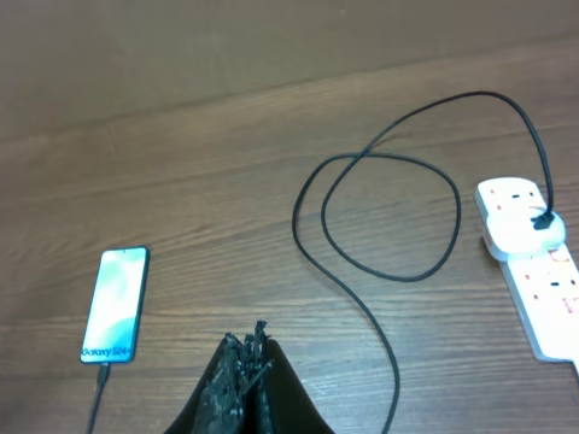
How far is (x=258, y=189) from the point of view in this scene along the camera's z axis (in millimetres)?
578

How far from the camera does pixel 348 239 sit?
0.516 m

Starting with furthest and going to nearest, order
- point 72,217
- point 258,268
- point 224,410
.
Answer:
point 72,217 → point 258,268 → point 224,410

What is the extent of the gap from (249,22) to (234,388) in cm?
59.9

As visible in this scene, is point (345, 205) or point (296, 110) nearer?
point (345, 205)

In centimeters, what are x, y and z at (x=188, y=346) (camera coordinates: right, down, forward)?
(-12.6, 16.2, 47.9)

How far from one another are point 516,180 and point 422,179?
0.107m

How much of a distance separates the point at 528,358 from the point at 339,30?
0.490 m

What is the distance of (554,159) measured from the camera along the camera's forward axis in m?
0.524

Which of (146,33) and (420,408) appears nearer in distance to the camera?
(420,408)

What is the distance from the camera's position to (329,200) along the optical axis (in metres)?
0.549

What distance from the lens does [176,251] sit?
0.549 m

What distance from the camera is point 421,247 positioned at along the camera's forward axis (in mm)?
495

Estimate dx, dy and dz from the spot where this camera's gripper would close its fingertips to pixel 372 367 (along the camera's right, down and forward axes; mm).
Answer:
(98, 131, 343)

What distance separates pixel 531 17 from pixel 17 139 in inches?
36.10

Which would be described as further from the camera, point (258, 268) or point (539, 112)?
point (539, 112)

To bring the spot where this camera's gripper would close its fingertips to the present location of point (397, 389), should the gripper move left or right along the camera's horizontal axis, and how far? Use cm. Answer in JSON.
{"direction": "right", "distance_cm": 12.1}

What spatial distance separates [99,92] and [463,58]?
0.607 m

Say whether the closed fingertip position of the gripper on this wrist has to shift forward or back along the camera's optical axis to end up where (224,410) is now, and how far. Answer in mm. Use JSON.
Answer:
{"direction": "back", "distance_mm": 35}

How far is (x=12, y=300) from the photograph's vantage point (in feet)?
1.819

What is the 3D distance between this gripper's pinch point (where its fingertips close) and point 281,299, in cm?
40.2

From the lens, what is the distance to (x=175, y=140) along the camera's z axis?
65.7 centimetres

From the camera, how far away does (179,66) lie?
2.062ft

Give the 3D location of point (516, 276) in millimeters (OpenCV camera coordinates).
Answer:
(242, 64, 437)

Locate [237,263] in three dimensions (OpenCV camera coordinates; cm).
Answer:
(-7.1, 6.3, 52.5)

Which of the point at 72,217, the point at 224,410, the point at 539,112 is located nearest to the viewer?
the point at 224,410

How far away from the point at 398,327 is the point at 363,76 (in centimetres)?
40.7
